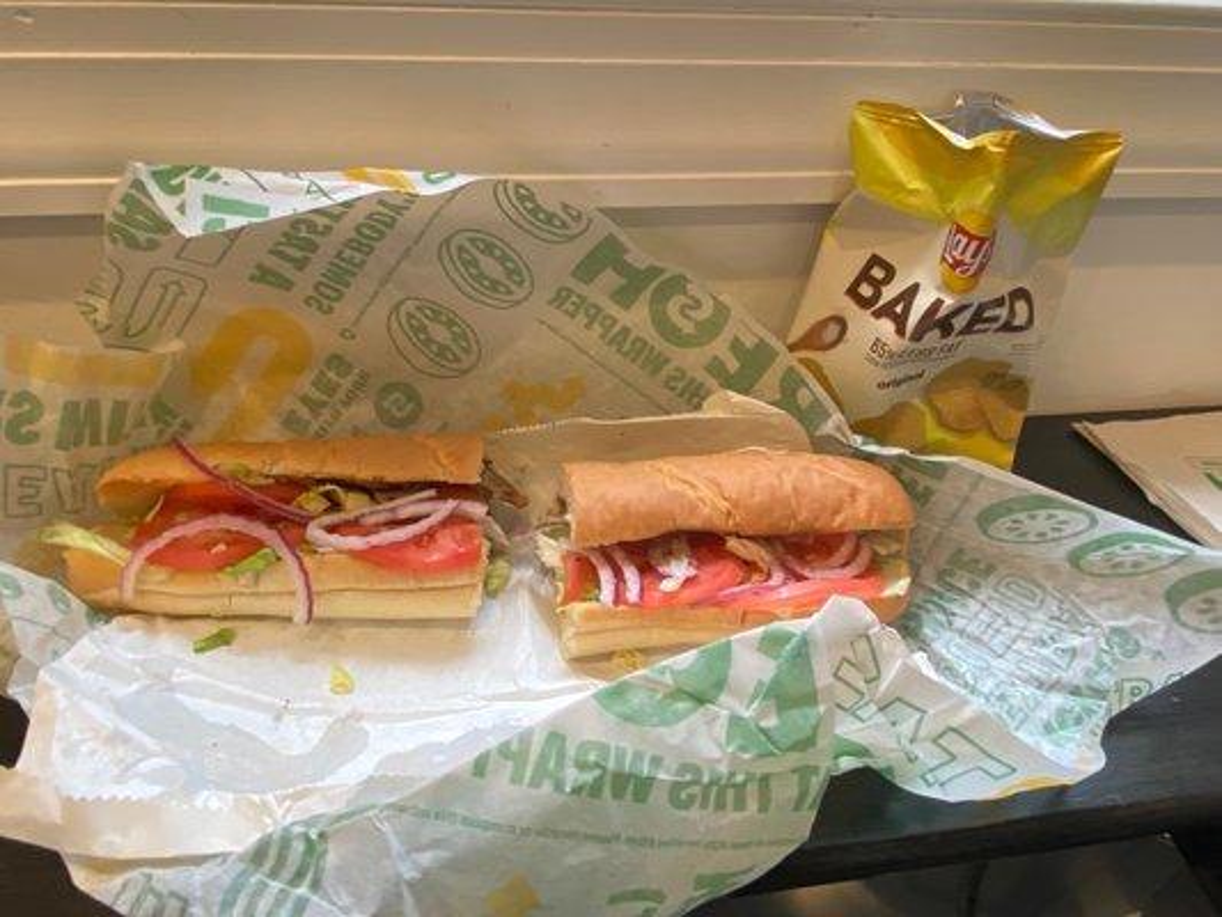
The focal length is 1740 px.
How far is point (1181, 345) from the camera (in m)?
0.805
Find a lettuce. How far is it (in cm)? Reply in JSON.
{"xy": [85, 542], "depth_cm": 61.8}
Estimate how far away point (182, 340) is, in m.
0.641
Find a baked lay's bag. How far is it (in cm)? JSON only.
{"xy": [945, 269], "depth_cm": 65.5}
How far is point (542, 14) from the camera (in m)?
0.624
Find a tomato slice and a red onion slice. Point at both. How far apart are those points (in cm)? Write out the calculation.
Tomato slice: pixel (202, 542), depth ≈ 63.9 cm
Red onion slice: pixel (225, 526), depth ≈ 64.2 cm
Offset in the image plane ≈ 1.0 cm
Depth offset = 64.2 − 63.9 = 0.3 cm
Total distance = √(offset in the image plane² + depth offset²) = √(1.0² + 0.3²) = 1.0 cm
